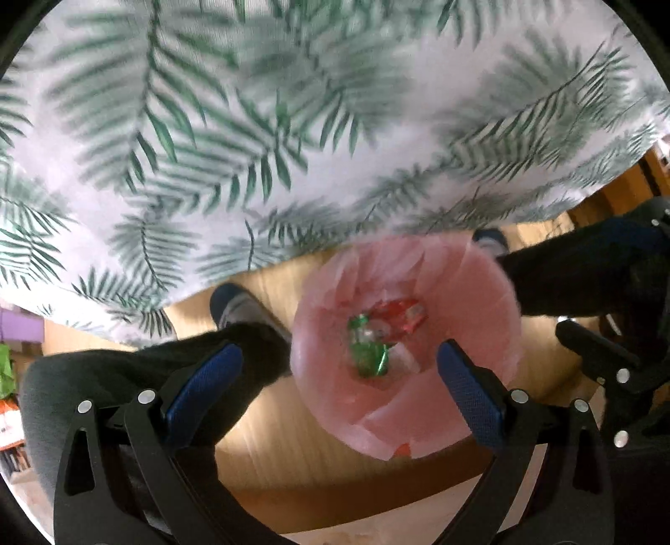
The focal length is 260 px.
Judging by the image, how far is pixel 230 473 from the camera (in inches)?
20.02

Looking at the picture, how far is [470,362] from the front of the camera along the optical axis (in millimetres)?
88

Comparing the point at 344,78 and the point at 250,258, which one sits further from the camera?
the point at 250,258

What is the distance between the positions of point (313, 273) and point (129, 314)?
0.43m

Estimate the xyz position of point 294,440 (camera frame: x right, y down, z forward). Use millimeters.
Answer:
(-93, 410, 533)

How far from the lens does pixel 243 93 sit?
0.09 meters

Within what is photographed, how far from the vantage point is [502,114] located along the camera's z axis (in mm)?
113

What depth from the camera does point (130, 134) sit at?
3.10 inches

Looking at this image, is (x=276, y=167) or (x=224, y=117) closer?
(x=224, y=117)

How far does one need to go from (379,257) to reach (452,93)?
263 millimetres

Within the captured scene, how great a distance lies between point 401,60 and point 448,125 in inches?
2.49

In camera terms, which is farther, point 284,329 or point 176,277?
point 284,329

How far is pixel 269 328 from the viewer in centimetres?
51.9

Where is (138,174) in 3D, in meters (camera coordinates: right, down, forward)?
(-0.107, -0.055, 0.105)

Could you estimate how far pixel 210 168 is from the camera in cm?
12.4

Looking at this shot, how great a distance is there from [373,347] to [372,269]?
7.56 inches

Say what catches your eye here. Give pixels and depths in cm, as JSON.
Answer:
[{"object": "pink bag", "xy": [473, 294], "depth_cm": 36.9}, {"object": "wooden floor", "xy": [260, 453], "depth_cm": 52.5}, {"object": "red wrapper", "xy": [398, 317], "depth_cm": 51.8}, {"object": "green wrapper", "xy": [367, 356], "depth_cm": 49.3}]

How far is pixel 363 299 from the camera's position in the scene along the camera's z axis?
496mm
